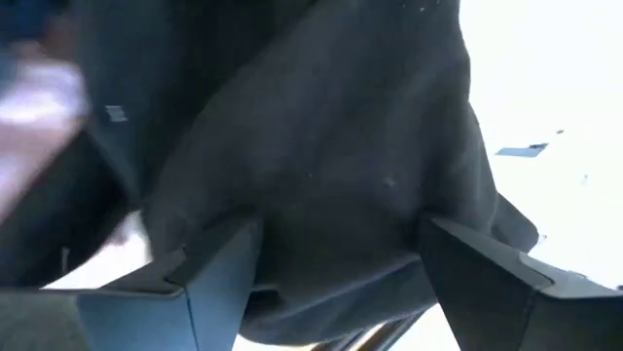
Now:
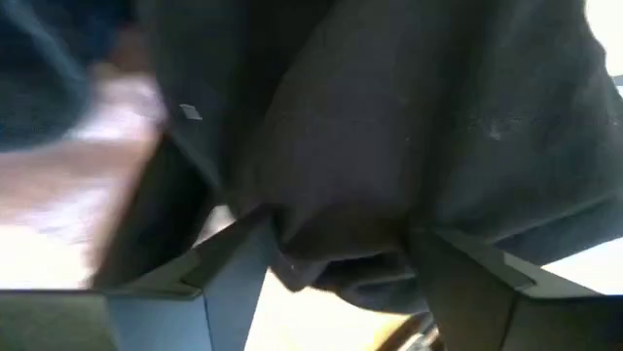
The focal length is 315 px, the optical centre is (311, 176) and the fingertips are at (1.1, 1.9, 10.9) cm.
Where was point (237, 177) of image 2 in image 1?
[155, 181]
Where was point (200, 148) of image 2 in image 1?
[122, 149]
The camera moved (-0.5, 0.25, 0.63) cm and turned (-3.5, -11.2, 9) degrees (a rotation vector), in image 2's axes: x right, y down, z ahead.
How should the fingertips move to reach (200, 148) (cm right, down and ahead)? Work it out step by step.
Same point in image 1: (122, 149)
Lens distortion: small
Corrected for the turn = (122, 149) rotated by (3.5, 11.2, -9) degrees = (194, 156)
Parallax in y = 156 - 148 = 8 px, too small to triangulate
Estimated depth ≈ 13.0 cm
Right of the camera = (x - centre x) × depth / focal length = (200 - 311) × 13.0 / 315 = -4.6 cm
Down from the camera = (y - centre y) × depth / focal length = (148 - 176) × 13.0 / 315 = -1.2 cm
From the fingertips = (right, down, depth) - fingertips = (-4.6, -1.2, 13.0) - (1.1, 1.9, 10.9) = (-5.7, -3.1, 2.1) cm
Between the fingers? no
